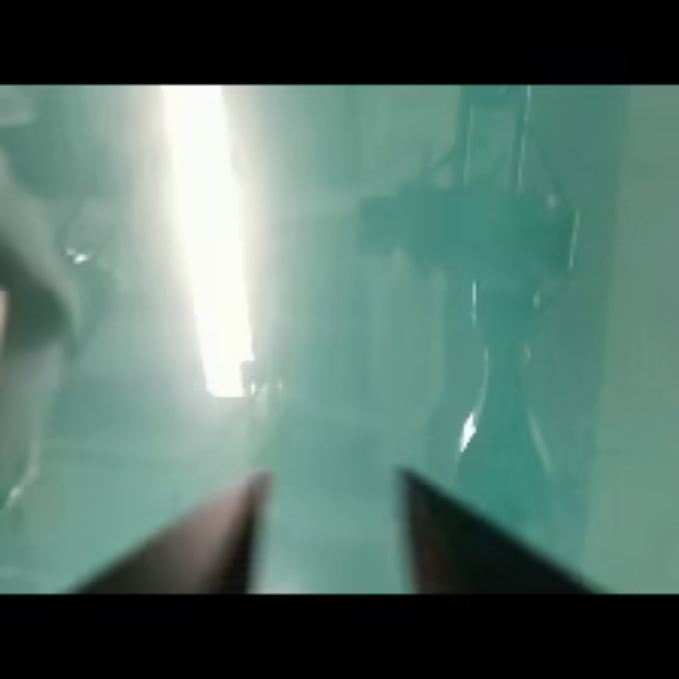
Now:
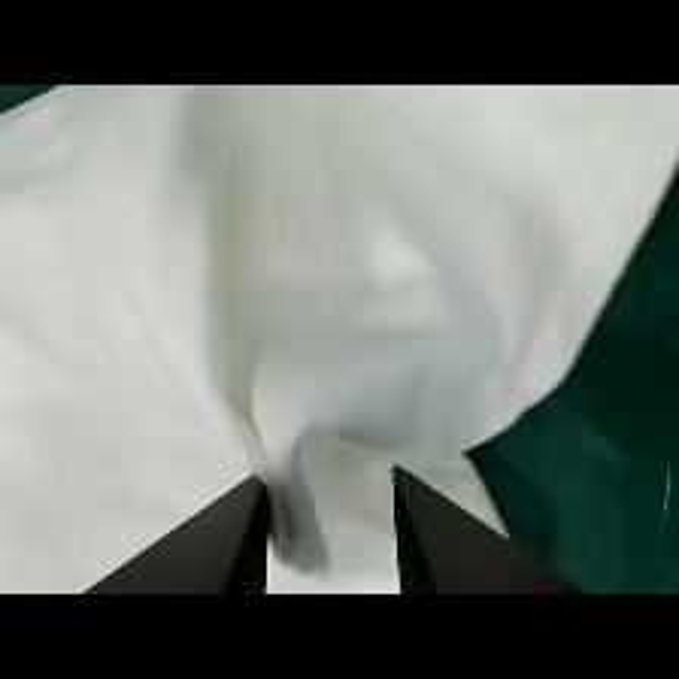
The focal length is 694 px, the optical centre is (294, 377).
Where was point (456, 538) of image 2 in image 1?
on the gripper
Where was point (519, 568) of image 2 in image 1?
on the gripper
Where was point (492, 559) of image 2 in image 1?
on the gripper
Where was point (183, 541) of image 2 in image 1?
on the gripper
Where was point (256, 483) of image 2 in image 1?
on the gripper
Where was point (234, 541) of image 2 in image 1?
on the gripper
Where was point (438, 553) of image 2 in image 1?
on the gripper
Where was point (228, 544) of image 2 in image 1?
on the gripper
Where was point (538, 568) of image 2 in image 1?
on the gripper
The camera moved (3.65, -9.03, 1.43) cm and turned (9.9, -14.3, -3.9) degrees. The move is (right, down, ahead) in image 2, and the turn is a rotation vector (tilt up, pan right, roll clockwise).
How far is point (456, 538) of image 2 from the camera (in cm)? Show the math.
Same point in image 1: it moves with the camera, so can't triangulate
Depth by eye ~ 14.6 cm
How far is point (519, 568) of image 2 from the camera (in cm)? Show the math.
Same point in image 1: it moves with the camera, so can't triangulate
Depth by eye ~ 13.3 cm
